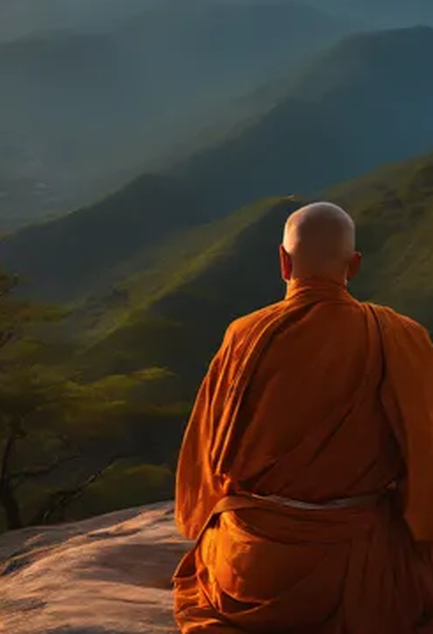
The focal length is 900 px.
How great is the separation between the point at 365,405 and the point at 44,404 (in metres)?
9.77

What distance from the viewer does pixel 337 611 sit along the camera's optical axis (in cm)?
489

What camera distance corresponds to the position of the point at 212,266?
225 feet

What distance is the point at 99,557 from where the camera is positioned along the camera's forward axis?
6.38 metres

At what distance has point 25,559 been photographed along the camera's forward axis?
23.3 feet

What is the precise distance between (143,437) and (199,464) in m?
26.7

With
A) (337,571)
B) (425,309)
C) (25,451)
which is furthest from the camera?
(425,309)

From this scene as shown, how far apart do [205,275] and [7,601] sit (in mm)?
61679

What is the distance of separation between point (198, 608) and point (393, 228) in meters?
66.0

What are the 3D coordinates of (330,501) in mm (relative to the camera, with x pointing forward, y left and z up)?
(5000, -635, -1028)

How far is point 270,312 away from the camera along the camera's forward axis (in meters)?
5.19

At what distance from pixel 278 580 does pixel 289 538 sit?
236mm

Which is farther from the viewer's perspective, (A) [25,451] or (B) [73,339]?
(B) [73,339]

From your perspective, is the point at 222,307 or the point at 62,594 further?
the point at 222,307

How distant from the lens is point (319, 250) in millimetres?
5061

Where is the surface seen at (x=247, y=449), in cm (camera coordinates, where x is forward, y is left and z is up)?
(508, -18, -75)

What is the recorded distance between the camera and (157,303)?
60.2 metres

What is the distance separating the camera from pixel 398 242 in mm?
66386

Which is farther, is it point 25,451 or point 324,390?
point 25,451

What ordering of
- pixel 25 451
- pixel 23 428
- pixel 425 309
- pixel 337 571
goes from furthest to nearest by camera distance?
1. pixel 425 309
2. pixel 25 451
3. pixel 23 428
4. pixel 337 571

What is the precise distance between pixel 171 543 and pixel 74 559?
810mm

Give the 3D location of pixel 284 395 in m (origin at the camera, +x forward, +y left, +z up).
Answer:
(4.90, -0.37, -0.43)

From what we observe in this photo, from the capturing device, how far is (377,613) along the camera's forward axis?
4.88 m
